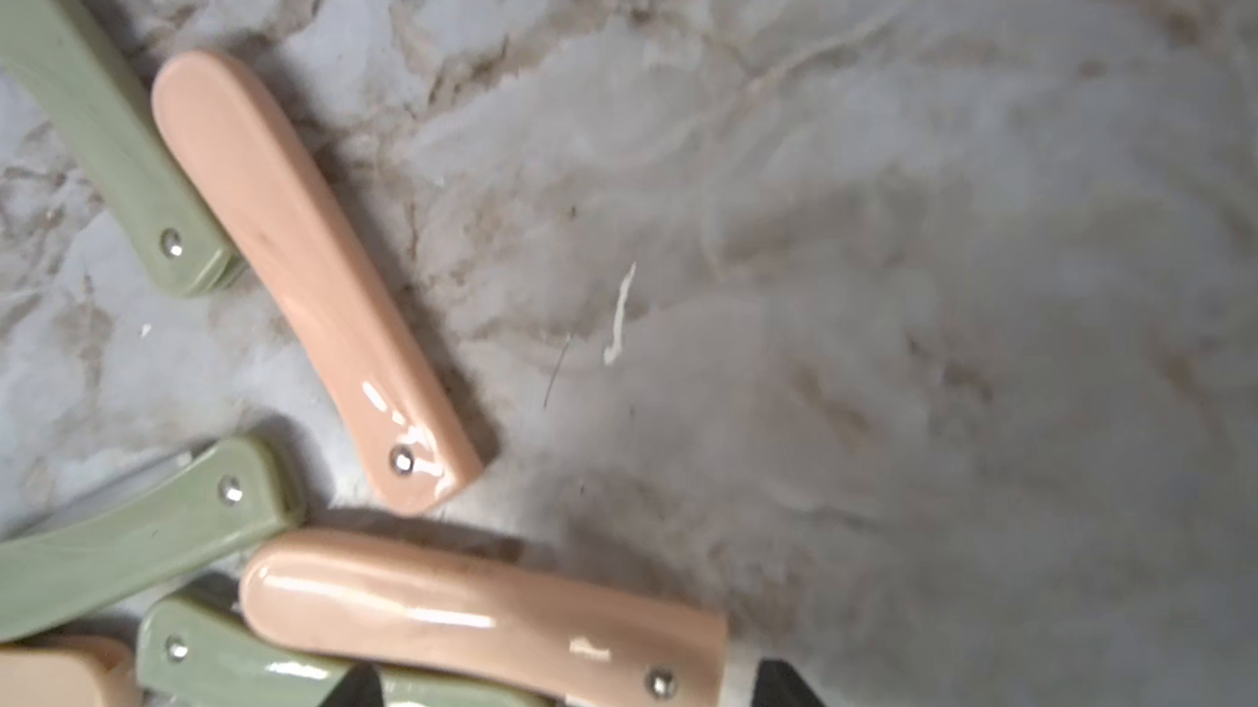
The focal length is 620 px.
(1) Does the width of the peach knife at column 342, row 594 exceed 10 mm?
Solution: yes
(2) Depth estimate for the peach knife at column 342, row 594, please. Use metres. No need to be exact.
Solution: 0.12 m
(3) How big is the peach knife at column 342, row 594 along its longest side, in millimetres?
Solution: 96 mm
